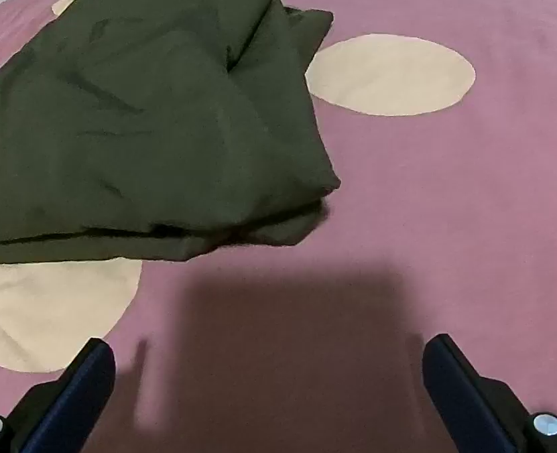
The point at (246, 156): how much farther than the point at (531, 336)?
A. 0.7 in B. 2.2 in C. 0.4 in D. 1.3 in
Answer:
D
The point at (267, 86): how much farther than the point at (263, 395)?
A. 0.7 in B. 1.0 in C. 1.5 in D. 2.2 in
Answer:
D
The point at (357, 178): how much farther than the point at (302, 366)?
A. 2.1 in B. 4.0 in C. 1.1 in
Answer:
A
how far away is the point at (263, 395) from the point at (488, 317)
A. 1.7 in B. 3.2 in
Answer:
B
The point at (488, 317): more than 7 in from the lens or not?
A. No B. Yes
Answer:
A
Please compute the straight-line distance between the point at (267, 86) and the point at (531, 336).
A. 2.2 in B. 6.0 in C. 3.6 in
Answer:
B
Please give distance of the point at (246, 156) from the point at (302, 366).
A. 5.6 in B. 3.1 in
Answer:
B
